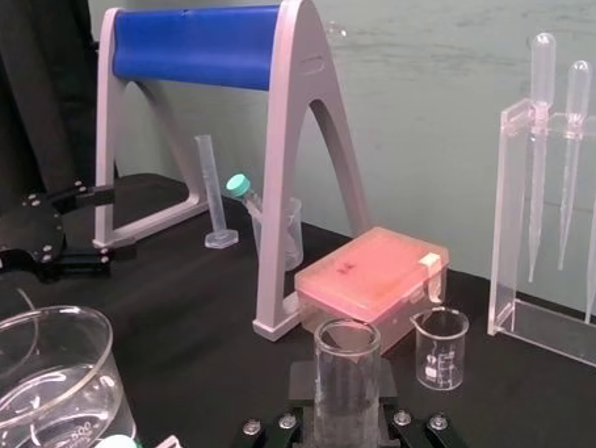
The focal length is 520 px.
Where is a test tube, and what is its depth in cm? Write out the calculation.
Location: (347, 409)
Edge pixels: (315, 400), (378, 401)
Apparent size = sqrt((378 - 315)^2 + (401 - 400)^2) = 63 px
Real size ≈ 1.7 cm
Distance from the camera = focal length * real size / apparent size = 520 * 1.7 / 63 = 14.0 cm
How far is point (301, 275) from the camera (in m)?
0.441
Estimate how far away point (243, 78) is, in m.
0.441
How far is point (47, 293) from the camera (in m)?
0.558
